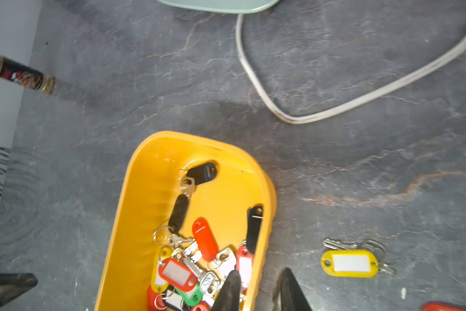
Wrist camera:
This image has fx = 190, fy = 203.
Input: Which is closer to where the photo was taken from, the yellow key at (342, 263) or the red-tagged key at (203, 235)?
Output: yellow key
